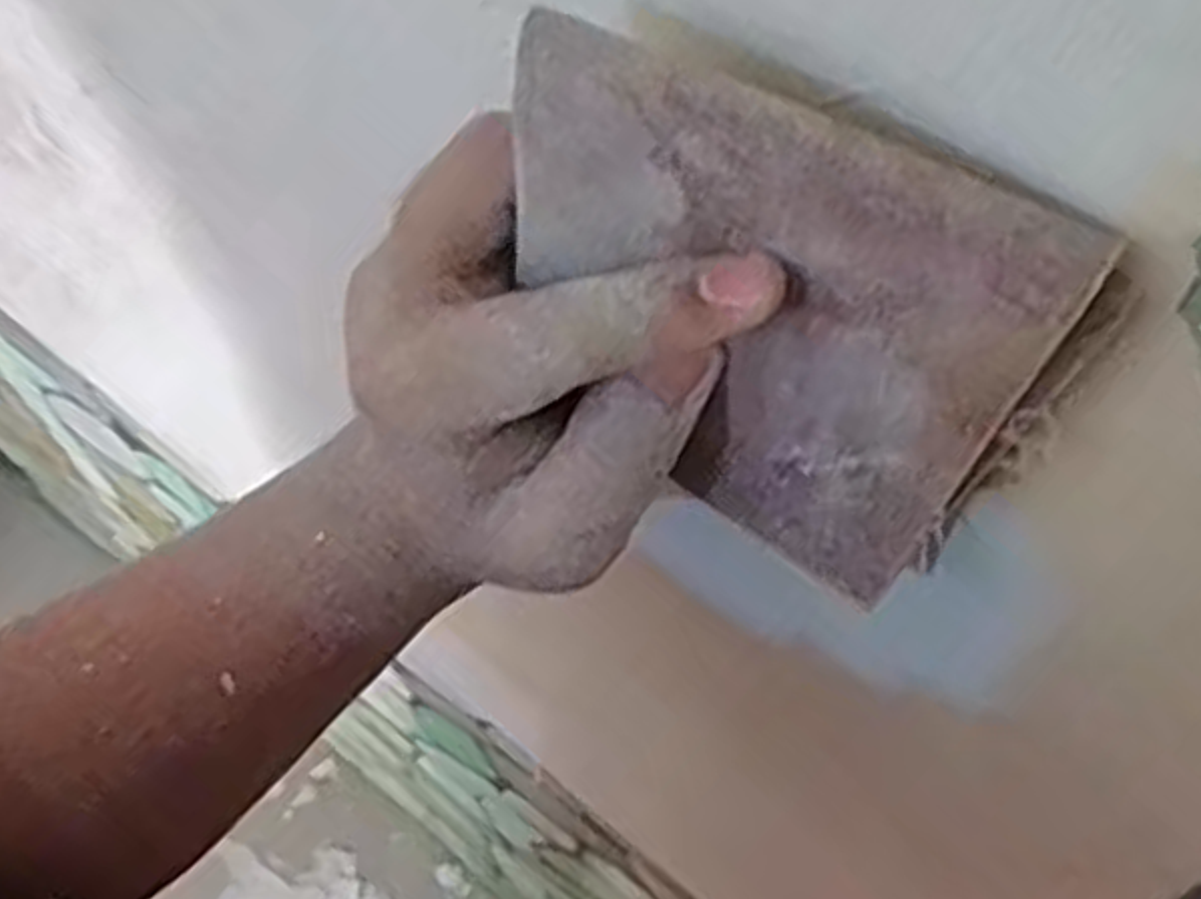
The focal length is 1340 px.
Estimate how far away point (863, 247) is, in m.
0.246
